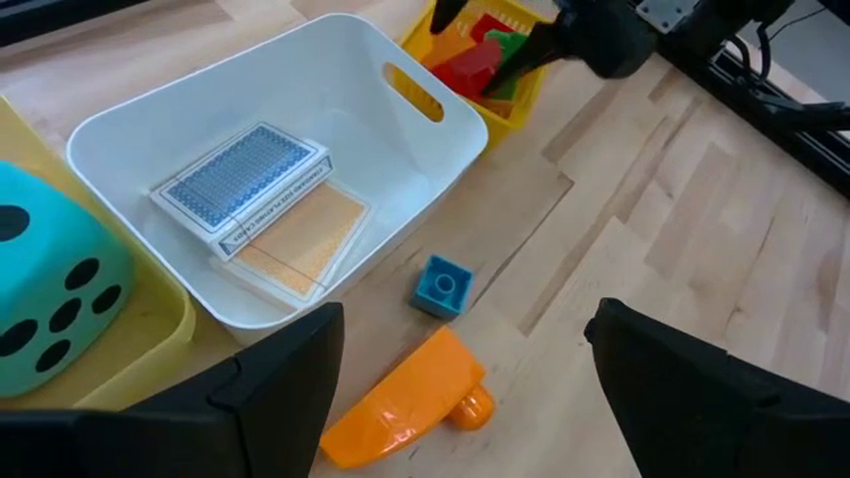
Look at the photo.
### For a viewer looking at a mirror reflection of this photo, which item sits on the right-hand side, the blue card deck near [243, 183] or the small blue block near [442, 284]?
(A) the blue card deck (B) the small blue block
A

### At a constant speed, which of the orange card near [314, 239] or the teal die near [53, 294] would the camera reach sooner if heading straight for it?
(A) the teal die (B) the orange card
A

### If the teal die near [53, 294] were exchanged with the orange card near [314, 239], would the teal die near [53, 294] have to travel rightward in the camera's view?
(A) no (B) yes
B

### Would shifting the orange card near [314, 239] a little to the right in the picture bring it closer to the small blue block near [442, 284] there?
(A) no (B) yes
B

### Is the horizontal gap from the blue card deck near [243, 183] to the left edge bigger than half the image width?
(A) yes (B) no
B

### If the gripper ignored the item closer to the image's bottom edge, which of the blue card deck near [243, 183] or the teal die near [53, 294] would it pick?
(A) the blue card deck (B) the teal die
A

